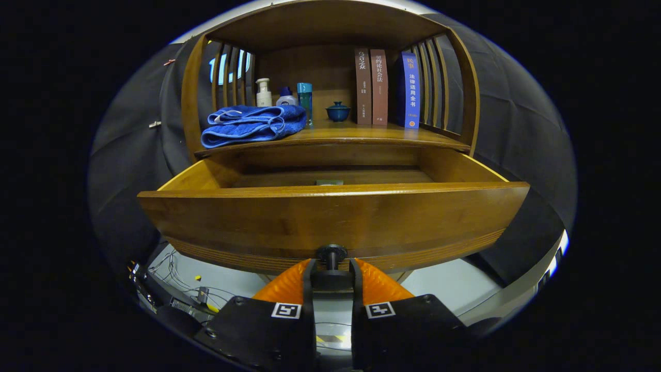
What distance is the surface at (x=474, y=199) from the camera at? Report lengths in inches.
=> ~4.7 in
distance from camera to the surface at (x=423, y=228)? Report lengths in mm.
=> ~133 mm
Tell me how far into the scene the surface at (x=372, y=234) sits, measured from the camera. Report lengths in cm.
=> ~13.4 cm
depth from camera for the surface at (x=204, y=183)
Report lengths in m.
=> ~0.245 m
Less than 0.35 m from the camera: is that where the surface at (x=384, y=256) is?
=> yes
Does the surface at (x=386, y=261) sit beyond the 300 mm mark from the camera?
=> no
